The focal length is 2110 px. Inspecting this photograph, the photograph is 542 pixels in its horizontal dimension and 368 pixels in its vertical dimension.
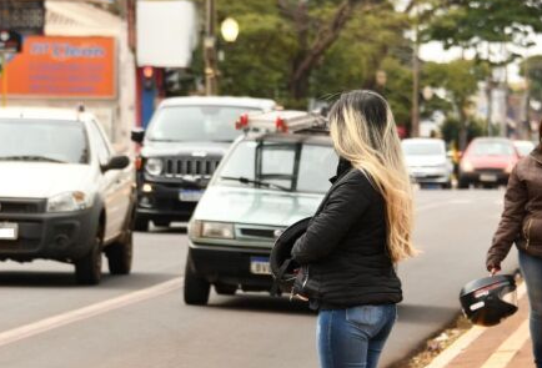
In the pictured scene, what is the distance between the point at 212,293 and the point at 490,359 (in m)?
6.10

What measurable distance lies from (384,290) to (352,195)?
380 millimetres

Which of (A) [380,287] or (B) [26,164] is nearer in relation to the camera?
(A) [380,287]

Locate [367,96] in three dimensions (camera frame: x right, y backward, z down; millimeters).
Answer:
(339, -7376, -306)

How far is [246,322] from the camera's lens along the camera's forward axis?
17.2 m

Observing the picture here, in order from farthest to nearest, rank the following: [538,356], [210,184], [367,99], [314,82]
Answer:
1. [314,82]
2. [210,184]
3. [538,356]
4. [367,99]

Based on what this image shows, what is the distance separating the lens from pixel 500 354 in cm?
1478

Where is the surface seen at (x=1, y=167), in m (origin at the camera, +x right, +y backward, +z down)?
(-2.59, -20.38, -0.16)

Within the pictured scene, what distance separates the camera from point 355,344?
7483mm

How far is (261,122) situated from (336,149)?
532 inches

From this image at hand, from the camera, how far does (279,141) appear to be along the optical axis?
63.8 ft

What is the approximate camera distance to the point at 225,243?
59.1ft

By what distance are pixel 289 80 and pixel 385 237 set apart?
211 feet

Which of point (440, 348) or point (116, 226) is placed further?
point (116, 226)

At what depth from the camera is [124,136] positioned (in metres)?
66.1

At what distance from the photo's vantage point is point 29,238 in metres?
19.8

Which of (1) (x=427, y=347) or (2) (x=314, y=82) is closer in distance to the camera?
(1) (x=427, y=347)

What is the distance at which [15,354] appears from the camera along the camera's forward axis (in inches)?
567

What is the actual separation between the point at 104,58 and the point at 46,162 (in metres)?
48.0

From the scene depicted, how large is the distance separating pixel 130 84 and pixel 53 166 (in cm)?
4455

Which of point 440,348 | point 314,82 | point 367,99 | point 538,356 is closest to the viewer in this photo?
point 367,99

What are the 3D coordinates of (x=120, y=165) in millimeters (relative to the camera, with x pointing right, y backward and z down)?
(-1480, -20783, -184)

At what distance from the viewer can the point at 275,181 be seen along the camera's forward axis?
62.4 ft
